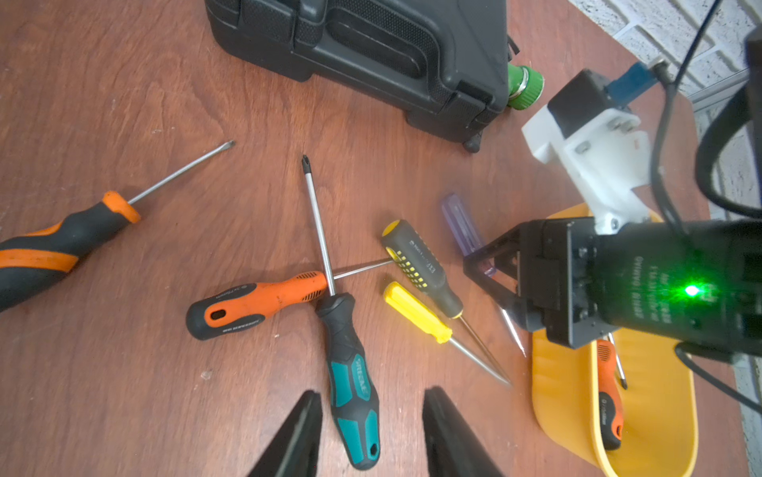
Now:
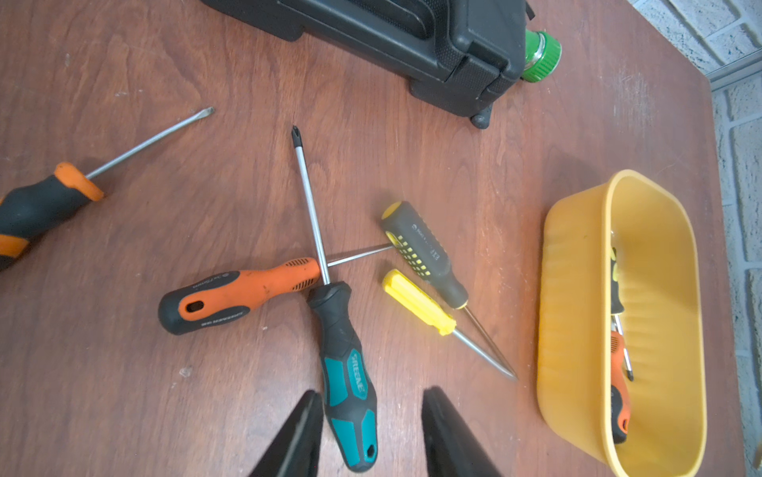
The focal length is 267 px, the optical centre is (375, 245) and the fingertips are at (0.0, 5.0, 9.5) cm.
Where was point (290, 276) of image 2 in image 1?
[300, 288]
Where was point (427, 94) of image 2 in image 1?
[422, 123]
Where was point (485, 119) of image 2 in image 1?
[475, 144]
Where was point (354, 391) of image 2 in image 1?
[358, 392]
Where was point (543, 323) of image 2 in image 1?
[536, 333]
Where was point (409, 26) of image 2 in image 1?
[405, 67]
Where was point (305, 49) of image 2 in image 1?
[313, 87]
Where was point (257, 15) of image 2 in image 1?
[273, 62]
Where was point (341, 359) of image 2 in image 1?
[346, 363]
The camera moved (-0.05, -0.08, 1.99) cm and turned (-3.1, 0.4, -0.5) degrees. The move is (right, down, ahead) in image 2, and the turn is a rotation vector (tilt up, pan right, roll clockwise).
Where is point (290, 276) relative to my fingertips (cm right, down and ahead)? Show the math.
Same point in image 1: (300, 288)
Lens distortion: small
With the camera's turn undone = (300, 288) rotated by (3.1, -0.4, 0.5) degrees = (298, 273)
Parallax in x = 298 - 290 = 8 px, too small to triangulate
Depth ≈ 16.3 cm
Right of the camera = (x - centre x) * depth / focal length = (290 - 375) * 16.3 / 267 = -5.2 cm
Down from the camera = (y - centre y) * depth / focal length = (276 - 245) * 16.3 / 267 = 1.9 cm
From the fingertips = (right, down, depth) - fingertips = (-5.2, 1.9, 16.3) - (0.0, 5.0, 9.5) = (-5.2, -3.1, 6.8) cm
Between the fingers? no
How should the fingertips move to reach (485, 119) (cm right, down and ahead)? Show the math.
Same point in image 1: (475, 144)
Lens distortion: small
With the camera's turn undone = (475, 144) rotated by (3.1, -0.4, 0.5) degrees = (476, 128)
Parallax in x = 476 - 485 = -9 px, too small to triangulate
Depth ≈ 25.2 cm
Right of the camera ≈ 10.4 cm
Down from the camera ≈ -11.2 cm
From the fingertips = (right, down, depth) - fingertips = (10.4, -11.2, 25.2) - (0.0, 5.0, 9.5) = (10.4, -16.2, 15.7) cm
Between the fingers? no
